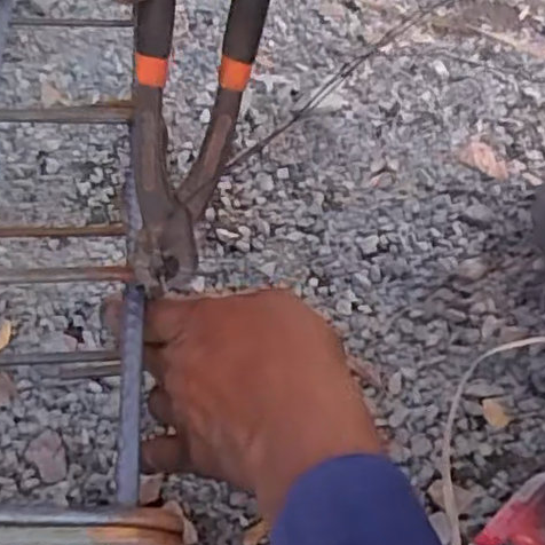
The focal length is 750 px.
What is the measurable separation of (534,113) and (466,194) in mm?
129

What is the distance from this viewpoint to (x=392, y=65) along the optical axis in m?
0.71

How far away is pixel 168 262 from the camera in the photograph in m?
0.34

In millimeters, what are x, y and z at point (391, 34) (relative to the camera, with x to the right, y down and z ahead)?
(119, -242, 738)

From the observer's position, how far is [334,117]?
2.199 ft

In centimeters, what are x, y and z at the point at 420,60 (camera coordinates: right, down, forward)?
(14.4, -21.0, 72.3)

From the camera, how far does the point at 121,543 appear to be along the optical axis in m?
0.28

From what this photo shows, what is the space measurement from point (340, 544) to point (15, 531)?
0.391 ft

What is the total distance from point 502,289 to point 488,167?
11.6 cm

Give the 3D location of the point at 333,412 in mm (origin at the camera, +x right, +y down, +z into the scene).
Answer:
(22, 50, 290)

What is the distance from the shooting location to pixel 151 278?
33.8cm

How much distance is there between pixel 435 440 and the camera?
541 mm

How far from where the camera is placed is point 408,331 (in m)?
0.58

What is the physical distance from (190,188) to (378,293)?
30.0 cm

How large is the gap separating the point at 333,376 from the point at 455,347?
0.964 ft

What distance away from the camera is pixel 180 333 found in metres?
0.34

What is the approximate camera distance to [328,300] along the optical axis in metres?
0.58

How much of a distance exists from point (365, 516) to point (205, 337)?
0.11 meters
